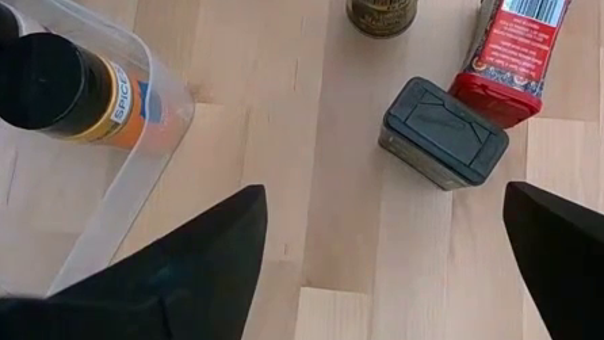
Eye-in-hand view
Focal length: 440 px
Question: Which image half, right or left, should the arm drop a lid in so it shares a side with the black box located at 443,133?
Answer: Right

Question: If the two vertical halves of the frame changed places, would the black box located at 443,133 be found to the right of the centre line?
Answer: No

